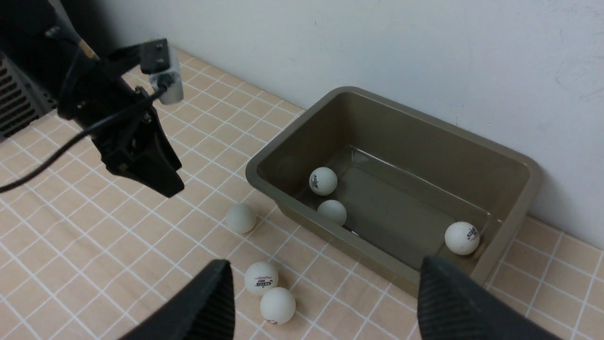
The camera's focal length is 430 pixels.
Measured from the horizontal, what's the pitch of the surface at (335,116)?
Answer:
78°
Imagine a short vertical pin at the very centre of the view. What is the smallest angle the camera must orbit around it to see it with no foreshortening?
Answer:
47°
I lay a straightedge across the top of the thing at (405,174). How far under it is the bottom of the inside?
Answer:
0.089 m
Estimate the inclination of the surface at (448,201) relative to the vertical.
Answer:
89°
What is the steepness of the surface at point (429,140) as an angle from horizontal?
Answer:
81°
